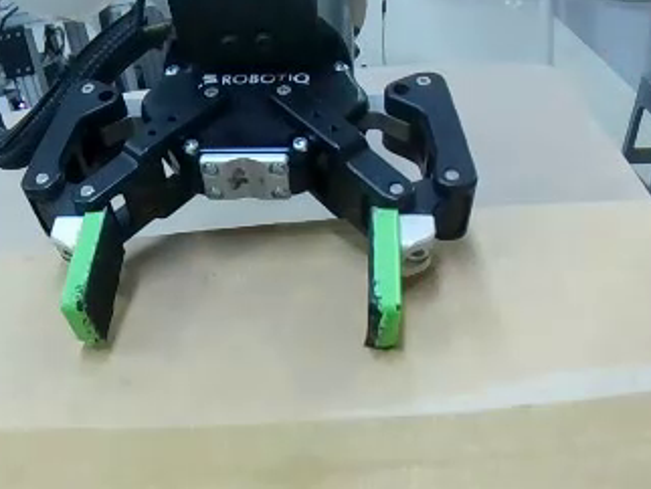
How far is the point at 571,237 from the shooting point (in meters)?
0.258

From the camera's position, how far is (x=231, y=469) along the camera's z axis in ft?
0.542

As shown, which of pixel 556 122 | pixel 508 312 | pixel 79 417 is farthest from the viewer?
pixel 556 122

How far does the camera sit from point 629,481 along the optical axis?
16.9 centimetres

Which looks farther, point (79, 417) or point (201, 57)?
point (201, 57)

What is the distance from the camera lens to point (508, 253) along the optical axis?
0.826ft

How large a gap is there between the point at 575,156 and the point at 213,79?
36.2 centimetres

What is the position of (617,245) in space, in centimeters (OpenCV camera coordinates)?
(10.6, -0.2, 25.3)

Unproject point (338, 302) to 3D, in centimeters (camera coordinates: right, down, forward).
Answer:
(0.4, 1.8, 23.3)

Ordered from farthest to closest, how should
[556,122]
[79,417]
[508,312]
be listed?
[556,122] → [508,312] → [79,417]

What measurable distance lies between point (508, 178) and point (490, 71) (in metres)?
0.224

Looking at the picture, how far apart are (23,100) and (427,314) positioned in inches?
78.77

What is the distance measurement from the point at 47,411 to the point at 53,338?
0.103 ft

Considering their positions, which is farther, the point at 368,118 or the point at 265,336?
the point at 368,118

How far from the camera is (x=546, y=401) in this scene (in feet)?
0.617

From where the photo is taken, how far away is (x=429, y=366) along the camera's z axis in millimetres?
203

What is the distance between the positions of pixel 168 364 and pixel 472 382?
0.083 m

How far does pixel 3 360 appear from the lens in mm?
202

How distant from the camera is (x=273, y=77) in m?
0.261

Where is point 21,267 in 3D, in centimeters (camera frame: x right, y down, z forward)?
(-10.7, 0.6, 24.4)

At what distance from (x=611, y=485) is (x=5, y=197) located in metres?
0.523

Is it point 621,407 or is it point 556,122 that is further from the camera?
point 556,122

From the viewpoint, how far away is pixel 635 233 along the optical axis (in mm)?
259
